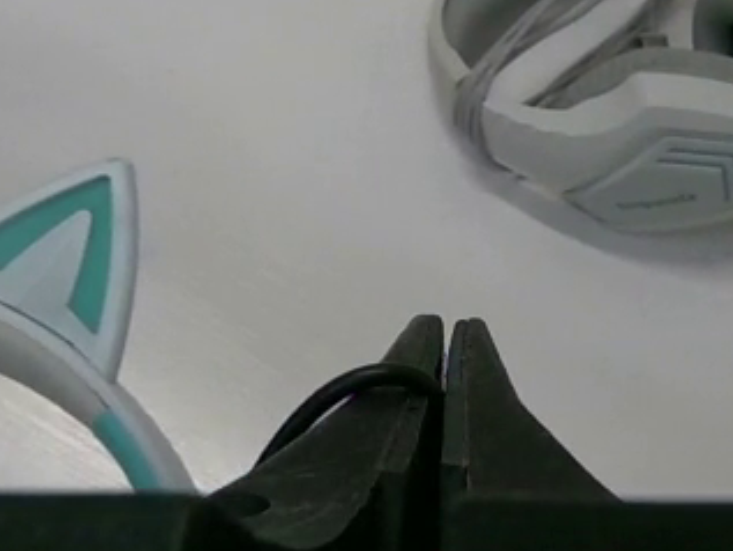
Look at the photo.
How far does the cat ear near (58, 253) sit from the headset near (648, 68)? 28.2 cm
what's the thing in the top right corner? it's a whitish headset with its cable wrapped around it.
Distance between pixel (435, 158) and pixel (100, 172) please Roughly 28.7 cm in a straight line.
Guess how far the cat ear near (58, 253) is from the lens. Around 20.7 cm.
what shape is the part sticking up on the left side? a pointed triangle
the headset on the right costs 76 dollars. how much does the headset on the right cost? it costs 76 dollars.
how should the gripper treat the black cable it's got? hold it gently, don't yank it
